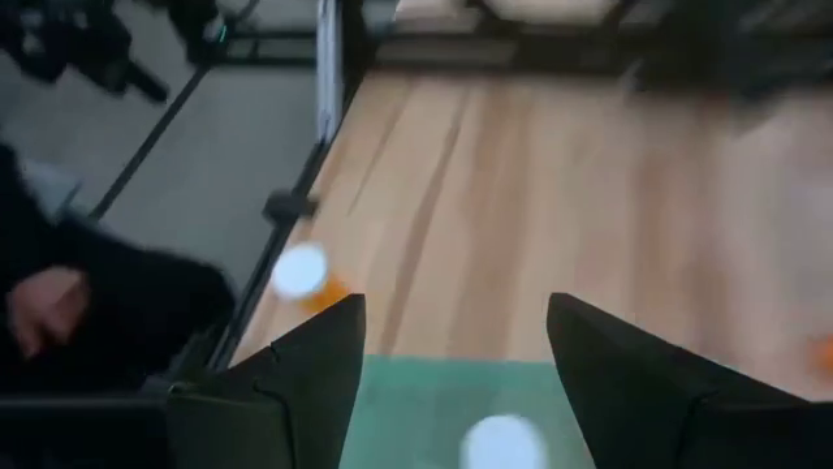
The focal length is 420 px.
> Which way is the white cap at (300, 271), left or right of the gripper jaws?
Left.
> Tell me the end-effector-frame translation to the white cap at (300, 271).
Left by 4.1 in, down by 3.4 in, forward by 8.0 in.
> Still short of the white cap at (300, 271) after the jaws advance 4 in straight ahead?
Yes.
